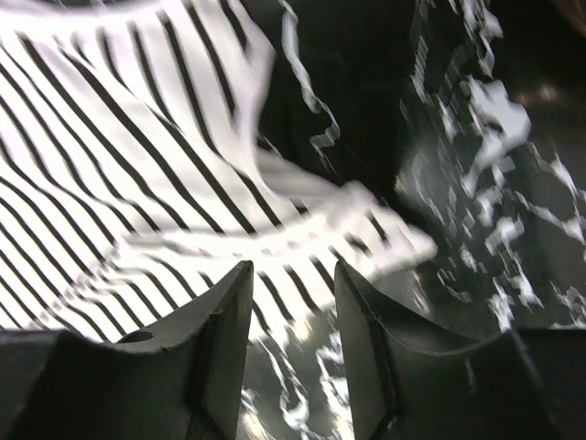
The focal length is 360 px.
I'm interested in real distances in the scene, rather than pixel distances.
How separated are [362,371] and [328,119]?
0.145 meters

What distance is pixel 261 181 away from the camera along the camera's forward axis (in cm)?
21.9

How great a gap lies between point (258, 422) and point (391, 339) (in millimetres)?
252

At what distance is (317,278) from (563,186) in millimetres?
147

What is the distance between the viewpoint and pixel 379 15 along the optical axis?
0.181 m

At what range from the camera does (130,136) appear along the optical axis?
226 millimetres

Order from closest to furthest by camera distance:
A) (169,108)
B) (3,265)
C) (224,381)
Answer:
1. (224,381)
2. (169,108)
3. (3,265)

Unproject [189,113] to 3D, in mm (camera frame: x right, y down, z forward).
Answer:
(-65, -66, 215)

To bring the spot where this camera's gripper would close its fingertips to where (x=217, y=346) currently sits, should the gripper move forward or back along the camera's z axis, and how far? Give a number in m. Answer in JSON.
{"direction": "back", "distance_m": 0.063}

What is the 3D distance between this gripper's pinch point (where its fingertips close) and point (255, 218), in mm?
85

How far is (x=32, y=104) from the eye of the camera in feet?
0.760

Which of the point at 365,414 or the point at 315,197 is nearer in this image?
the point at 365,414

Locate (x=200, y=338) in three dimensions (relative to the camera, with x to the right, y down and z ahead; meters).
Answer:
(-0.020, 0.024, 0.076)

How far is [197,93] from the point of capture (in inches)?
8.27

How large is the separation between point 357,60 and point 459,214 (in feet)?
0.335

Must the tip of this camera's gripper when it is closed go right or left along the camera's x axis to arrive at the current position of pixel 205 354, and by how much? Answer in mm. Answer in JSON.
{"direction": "left", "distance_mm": 18}

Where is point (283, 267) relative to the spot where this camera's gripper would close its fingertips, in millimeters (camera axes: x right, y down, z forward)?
(-7, 9, 85)

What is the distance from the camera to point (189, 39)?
202mm

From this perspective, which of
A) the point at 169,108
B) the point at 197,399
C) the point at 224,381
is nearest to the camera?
the point at 197,399

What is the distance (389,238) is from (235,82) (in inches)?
5.04

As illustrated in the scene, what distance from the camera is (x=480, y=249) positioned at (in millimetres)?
208

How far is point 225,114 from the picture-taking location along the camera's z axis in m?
0.211

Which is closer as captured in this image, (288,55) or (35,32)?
(288,55)

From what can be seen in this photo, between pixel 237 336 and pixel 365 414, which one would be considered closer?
pixel 365 414

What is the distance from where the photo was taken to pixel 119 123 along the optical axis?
0.225 m

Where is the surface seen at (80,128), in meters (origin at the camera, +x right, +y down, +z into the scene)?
(-0.141, -0.062, 0.231)

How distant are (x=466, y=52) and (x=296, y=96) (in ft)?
0.295
